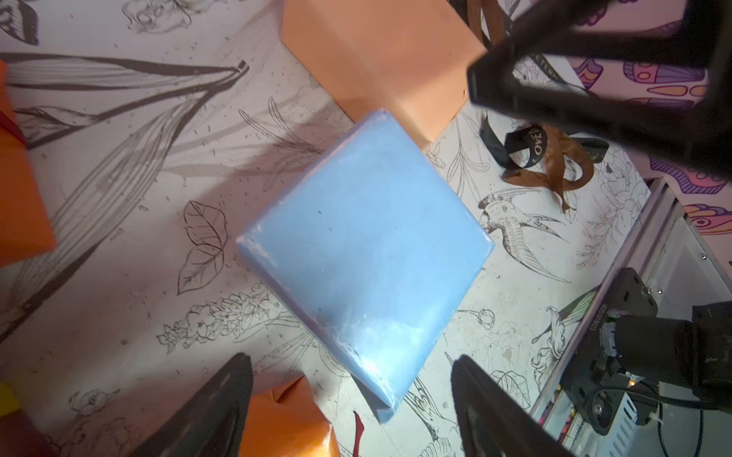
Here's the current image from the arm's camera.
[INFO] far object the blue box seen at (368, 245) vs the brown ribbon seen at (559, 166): The brown ribbon
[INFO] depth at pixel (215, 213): 0.206 m
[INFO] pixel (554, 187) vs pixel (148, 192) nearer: Pixel (148, 192)
